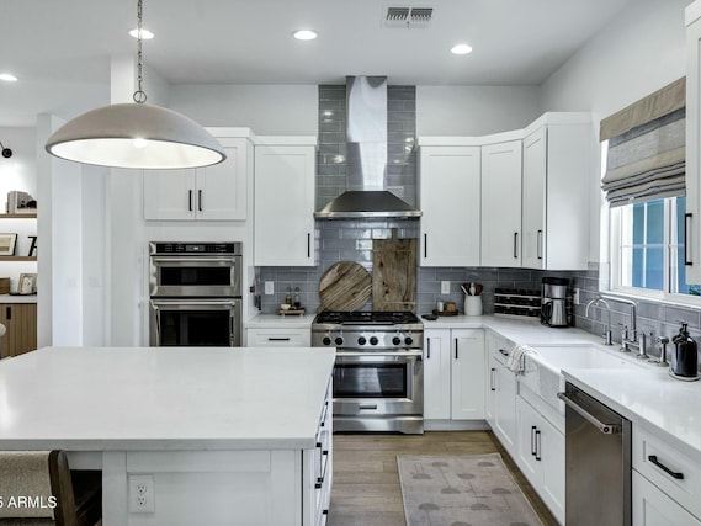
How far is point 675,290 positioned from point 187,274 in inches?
131

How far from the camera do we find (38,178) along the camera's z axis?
19.1ft

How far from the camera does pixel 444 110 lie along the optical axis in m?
4.61

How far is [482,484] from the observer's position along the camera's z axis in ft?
10.4

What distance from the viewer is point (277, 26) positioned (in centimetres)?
340

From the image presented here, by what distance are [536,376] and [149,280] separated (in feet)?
9.73

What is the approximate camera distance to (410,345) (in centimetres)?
404

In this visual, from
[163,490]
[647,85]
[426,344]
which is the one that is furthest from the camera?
[426,344]

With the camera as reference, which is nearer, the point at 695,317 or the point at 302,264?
the point at 695,317

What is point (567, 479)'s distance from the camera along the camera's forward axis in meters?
2.31

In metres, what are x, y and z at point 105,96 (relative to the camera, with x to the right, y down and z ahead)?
(-2.43, -1.65, 5.14)

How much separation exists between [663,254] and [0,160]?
7.25 m

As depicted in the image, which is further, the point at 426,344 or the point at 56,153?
the point at 426,344

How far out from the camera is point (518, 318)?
4297 mm

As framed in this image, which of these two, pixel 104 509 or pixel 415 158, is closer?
pixel 104 509

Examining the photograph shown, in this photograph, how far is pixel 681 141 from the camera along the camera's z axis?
7.81ft

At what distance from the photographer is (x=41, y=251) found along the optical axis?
576cm

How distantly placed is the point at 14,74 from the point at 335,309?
346 centimetres

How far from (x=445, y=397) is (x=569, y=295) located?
4.12ft

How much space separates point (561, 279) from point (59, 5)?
3800mm

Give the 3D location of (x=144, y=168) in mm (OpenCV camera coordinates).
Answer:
(-924, -427, 2322)

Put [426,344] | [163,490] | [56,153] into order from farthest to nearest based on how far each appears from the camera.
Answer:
[426,344] → [56,153] → [163,490]

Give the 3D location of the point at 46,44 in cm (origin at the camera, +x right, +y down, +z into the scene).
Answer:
(-222, -159, 378)
